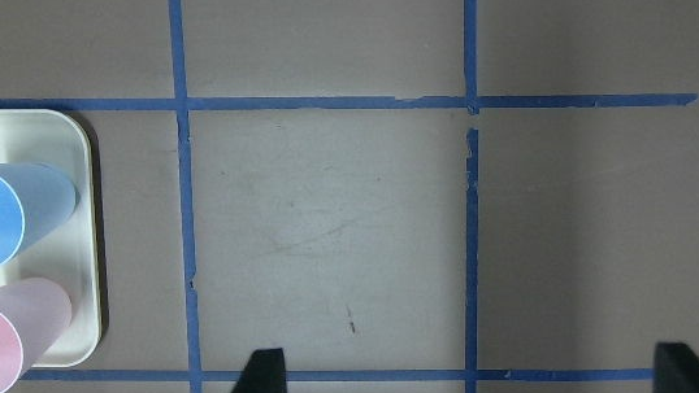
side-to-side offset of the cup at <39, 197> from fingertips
About 30.0 centimetres to the left.
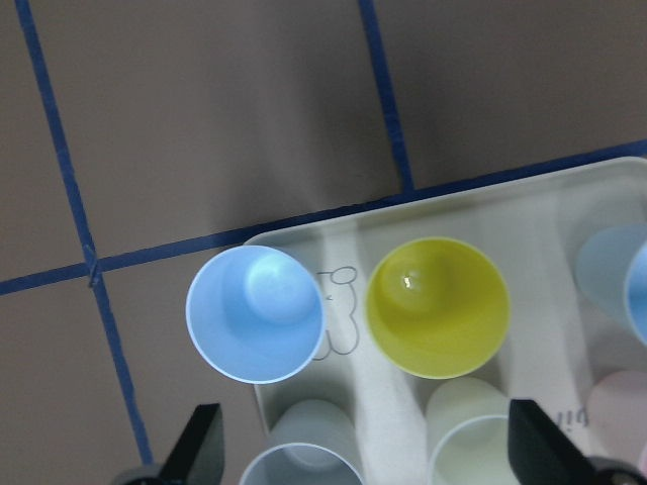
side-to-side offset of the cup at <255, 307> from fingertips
About 6.3 centimetres to the left.
